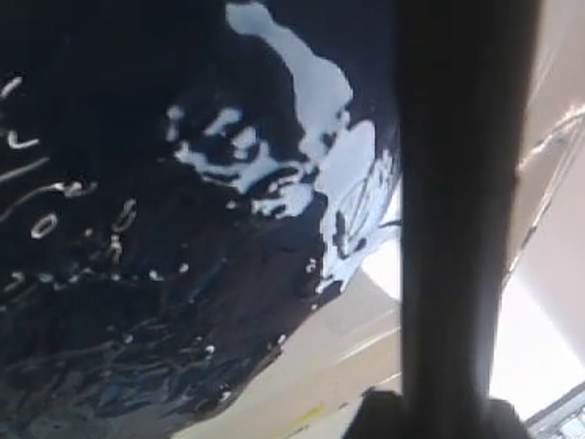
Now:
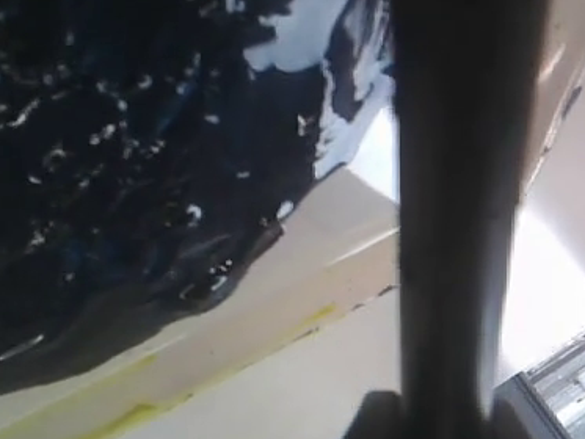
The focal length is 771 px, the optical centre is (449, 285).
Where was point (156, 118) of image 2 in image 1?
[189, 288]
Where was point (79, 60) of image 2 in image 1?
[138, 262]
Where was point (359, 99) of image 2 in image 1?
[353, 250]
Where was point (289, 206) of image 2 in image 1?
[288, 332]
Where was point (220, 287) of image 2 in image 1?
[226, 399]
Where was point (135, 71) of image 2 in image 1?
[178, 262]
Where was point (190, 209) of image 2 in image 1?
[207, 347]
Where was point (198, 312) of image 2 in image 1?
[206, 419]
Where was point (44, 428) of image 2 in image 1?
out of view
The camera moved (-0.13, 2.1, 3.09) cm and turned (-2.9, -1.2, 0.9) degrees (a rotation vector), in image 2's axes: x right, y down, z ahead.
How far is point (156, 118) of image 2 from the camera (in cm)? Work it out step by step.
In image 1: (189, 288)
Lens distortion: small
With the camera's turn undone = (189, 288) rotated by (2.9, 1.2, -0.9) degrees = (206, 253)
Parallax in y = 253 - 118 = 135 px
Pixels from centre = 253 - 285 = -32 px
Depth = (focal length * move down - pixels from centre * move ahead) / parallax = (771 * 2.1 - (-32) * 3.09) / 135 = (1619.1 - (-98.88)) / 135 = 1717.98 / 135 = 12.7 cm
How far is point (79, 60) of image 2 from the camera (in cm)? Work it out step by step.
In image 1: (138, 262)
Lens distortion: small
With the camera's turn undone = (138, 262) rotated by (2.9, 1.2, -0.9) degrees = (155, 228)
Parallax in y = 228 - 60 = 168 px
Pixels from centre = 228 - 285 = -57 px
Depth = (focal length * move down - pixels from centre * move ahead) / parallax = (771 * 2.1 - (-57) * 3.09) / 168 = (1619.1 - (-176.13)) / 168 = 1795.23 / 168 = 10.7 cm
